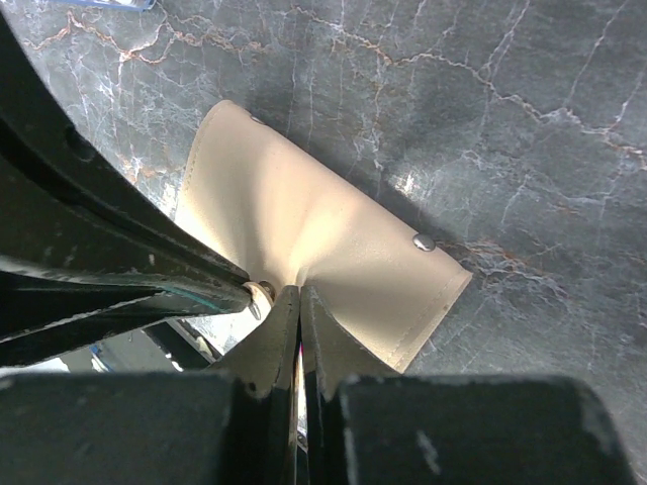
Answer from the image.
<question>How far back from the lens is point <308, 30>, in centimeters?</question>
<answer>14 cm</answer>
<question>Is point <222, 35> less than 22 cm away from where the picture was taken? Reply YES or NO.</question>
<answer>YES</answer>
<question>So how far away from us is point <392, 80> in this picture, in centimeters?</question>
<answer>13 cm</answer>
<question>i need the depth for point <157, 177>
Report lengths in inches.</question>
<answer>8 in</answer>
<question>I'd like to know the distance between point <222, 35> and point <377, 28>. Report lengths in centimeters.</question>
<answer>6 cm</answer>
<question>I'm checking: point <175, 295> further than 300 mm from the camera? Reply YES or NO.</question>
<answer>NO</answer>
